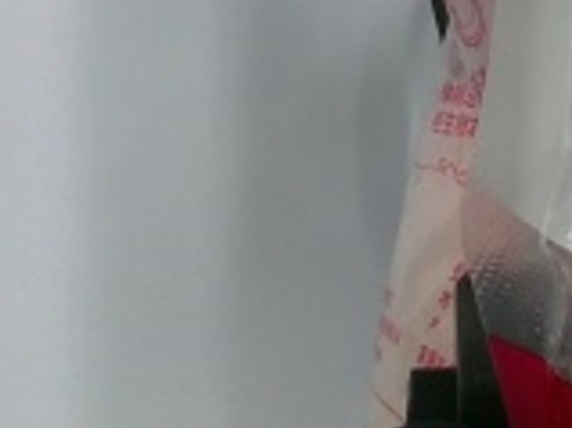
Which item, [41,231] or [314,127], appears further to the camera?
[41,231]

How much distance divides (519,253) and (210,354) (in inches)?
10.35

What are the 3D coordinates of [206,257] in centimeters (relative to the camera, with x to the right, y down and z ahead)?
(-3.0, 1.8, 33.7)

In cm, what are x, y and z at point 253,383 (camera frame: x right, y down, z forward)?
(-1.2, 7.1, 33.6)

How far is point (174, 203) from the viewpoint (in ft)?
1.11

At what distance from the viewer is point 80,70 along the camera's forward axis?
1.140 feet

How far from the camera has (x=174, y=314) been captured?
13.54 inches

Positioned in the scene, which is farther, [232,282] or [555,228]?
[232,282]

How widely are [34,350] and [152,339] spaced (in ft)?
0.18

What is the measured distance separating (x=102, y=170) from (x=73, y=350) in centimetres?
7.8

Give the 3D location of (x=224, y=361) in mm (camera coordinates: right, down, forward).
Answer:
(-24, 62, 339)

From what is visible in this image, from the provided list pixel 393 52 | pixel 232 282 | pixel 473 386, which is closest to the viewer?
pixel 473 386

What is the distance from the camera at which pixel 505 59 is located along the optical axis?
9.8 cm

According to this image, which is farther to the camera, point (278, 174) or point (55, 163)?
point (55, 163)

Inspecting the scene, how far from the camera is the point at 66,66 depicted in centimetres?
34.9

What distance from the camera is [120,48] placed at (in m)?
0.34

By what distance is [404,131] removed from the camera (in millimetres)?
306

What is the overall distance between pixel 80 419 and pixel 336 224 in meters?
0.14

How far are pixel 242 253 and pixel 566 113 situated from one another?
24.8cm

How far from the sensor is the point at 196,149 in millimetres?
335

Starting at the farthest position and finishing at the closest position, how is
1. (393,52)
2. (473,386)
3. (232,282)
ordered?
(232,282) → (393,52) → (473,386)

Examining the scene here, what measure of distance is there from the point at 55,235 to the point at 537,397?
0.988 feet

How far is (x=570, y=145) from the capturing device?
0.09 metres
